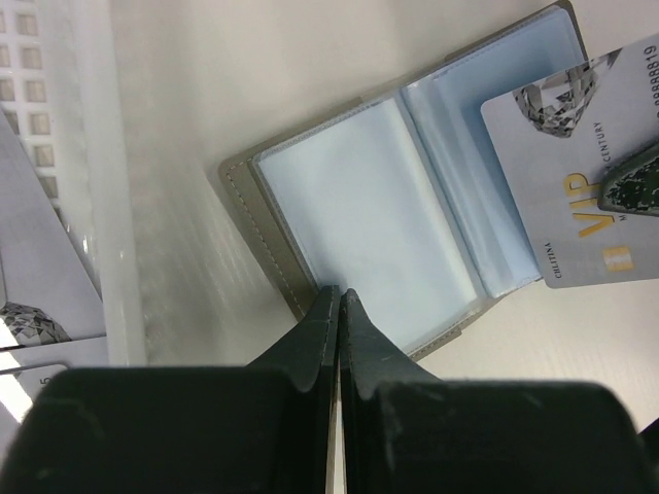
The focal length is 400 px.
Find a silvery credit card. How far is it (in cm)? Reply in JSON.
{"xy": [573, 124], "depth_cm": 13.0}
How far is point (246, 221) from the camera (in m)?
0.144
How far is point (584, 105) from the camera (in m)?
0.125
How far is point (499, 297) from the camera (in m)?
0.177
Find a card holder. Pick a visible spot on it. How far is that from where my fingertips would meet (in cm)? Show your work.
Where the fingertips would meet: at (337, 299), depth ≈ 14.9 cm
Card holder: at (383, 201), depth ≈ 15.5 cm
Forward = object depth - fingertip depth = 15.5 - 14.9 = 0.6 cm
Right of the fingertips ≈ 1.8 cm
Down from the fingertips ≈ -3.7 cm
Distance = √(forward² + right² + down²) = √(0.6² + 1.8² + (-3.7)²) = 4.2 cm
